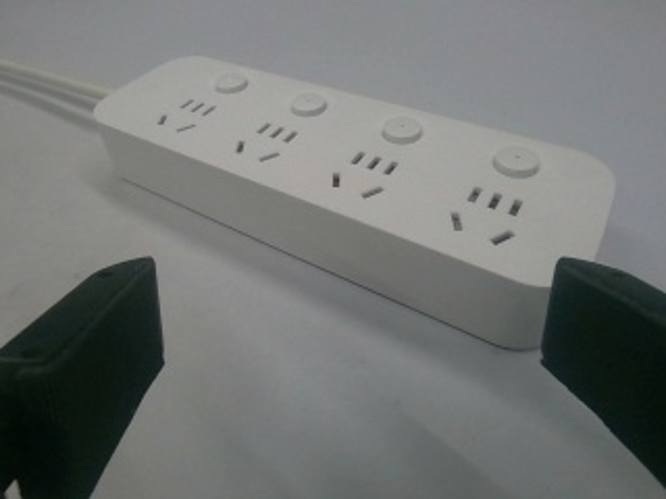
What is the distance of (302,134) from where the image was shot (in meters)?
0.17

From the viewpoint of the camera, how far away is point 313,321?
15.3cm

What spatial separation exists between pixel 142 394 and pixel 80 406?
2.0 cm

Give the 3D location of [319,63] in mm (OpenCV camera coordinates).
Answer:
(-9, -116, 282)

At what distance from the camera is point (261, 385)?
0.450 feet

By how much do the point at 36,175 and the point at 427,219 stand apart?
0.19m

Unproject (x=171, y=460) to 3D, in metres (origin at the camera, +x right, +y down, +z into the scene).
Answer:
(-0.045, 0.058, 0.122)

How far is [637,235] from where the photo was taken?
17.9 cm

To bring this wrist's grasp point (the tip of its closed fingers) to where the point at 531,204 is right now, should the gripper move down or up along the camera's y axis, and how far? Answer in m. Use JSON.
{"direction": "up", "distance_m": 0.020}

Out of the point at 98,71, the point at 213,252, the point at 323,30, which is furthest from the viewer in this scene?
the point at 323,30

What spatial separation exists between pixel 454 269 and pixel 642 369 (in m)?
0.06

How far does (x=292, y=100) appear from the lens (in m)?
0.19

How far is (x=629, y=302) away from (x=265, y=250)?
0.12 metres

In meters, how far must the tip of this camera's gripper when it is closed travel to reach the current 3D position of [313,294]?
0.05

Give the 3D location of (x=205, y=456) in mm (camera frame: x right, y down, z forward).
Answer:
(-36, 57, 123)

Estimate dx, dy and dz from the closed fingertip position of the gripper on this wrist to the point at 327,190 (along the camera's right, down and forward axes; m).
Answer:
(-0.003, -0.026, 0.037)

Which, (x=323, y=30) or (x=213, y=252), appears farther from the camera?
(x=323, y=30)

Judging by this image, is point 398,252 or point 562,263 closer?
point 562,263

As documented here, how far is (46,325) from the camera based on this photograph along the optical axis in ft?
0.21

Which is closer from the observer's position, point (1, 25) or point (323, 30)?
point (323, 30)

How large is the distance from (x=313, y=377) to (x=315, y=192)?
0.06 meters

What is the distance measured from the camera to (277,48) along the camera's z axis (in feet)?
0.98

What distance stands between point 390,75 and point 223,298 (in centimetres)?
17.8

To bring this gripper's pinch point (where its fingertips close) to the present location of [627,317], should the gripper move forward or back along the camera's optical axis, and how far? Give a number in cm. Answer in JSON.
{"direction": "back", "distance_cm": 3.6}

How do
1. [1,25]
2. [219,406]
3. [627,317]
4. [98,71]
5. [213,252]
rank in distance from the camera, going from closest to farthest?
[627,317], [219,406], [213,252], [98,71], [1,25]

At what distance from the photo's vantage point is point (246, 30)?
32.0 centimetres

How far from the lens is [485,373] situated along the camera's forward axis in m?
0.14
